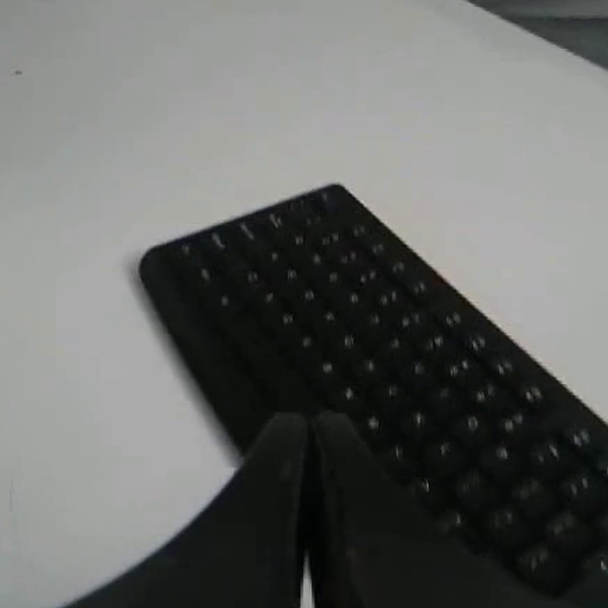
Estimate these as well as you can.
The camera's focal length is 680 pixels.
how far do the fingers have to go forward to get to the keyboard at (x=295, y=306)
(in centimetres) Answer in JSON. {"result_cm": 23.5}
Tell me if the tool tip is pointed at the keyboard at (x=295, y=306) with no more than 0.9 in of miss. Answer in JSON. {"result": false}
